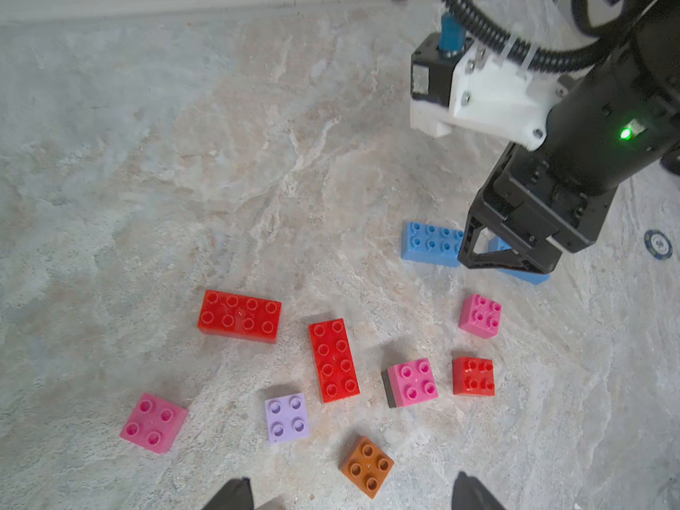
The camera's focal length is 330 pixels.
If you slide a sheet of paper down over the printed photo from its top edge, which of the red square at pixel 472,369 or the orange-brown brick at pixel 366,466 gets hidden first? the red square
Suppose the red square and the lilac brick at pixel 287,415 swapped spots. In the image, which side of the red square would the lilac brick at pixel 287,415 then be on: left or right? right
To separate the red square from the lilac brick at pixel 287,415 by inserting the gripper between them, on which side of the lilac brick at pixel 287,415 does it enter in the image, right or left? right
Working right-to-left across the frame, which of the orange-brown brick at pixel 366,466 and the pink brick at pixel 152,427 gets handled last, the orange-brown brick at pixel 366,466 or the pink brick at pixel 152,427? the pink brick
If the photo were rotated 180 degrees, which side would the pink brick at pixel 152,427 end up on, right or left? right
